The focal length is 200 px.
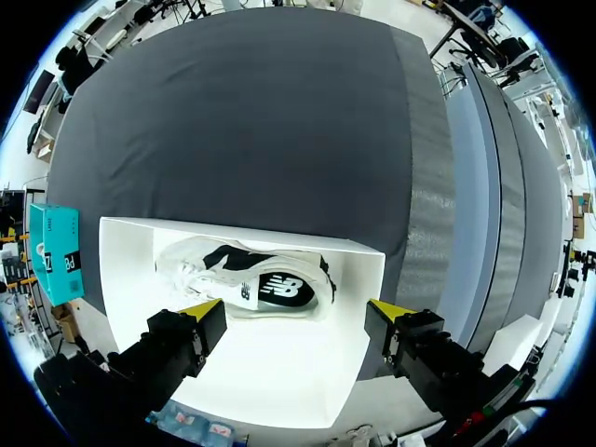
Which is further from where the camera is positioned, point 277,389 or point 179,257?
point 277,389

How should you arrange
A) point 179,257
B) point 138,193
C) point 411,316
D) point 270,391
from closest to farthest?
point 411,316 < point 179,257 < point 270,391 < point 138,193

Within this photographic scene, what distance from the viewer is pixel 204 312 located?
84mm

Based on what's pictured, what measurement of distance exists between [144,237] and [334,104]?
1.430 ft

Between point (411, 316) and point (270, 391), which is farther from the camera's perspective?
point (270, 391)

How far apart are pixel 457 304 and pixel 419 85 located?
537 mm

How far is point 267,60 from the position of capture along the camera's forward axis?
1.001ft

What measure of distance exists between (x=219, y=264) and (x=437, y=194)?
0.411 metres

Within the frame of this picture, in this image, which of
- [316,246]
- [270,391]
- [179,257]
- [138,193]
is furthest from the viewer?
[138,193]

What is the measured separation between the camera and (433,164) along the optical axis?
1.037 ft

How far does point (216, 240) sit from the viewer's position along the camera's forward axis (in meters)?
0.281

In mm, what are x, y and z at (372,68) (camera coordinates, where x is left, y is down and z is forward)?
(-169, -358, 306)

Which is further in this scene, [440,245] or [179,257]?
[440,245]

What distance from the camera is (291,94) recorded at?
31.0 centimetres

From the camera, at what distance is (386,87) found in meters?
0.309

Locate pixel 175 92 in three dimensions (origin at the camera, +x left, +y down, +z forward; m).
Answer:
(0.277, -0.312, 0.306)

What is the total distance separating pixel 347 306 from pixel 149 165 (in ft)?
1.517

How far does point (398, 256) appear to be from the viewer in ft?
1.055

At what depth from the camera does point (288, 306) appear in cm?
26.5

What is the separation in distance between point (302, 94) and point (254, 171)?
0.582 ft

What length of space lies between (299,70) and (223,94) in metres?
0.161

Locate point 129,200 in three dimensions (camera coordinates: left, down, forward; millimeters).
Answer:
(367, -61, 316)

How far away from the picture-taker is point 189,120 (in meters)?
0.310
